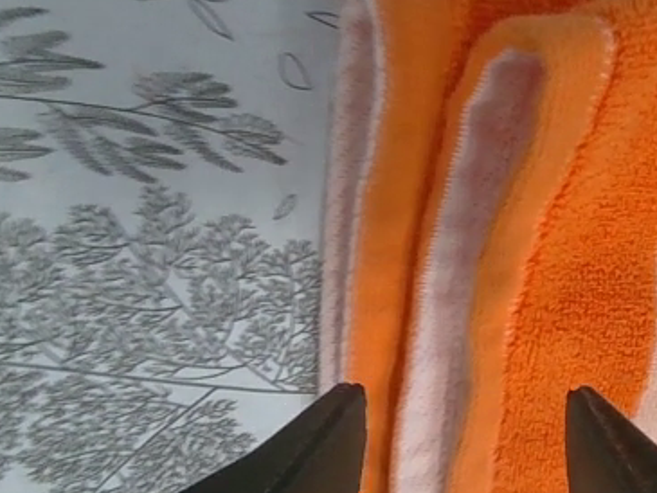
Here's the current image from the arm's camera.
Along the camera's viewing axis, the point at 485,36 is 15.3 cm out.
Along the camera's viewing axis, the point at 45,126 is 17.7 cm out.
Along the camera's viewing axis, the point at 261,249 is 19.4 cm out.
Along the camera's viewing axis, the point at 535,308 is 18.2 cm out.
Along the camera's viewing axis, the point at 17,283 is 19.2 cm out.
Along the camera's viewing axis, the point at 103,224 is 18.8 cm out.
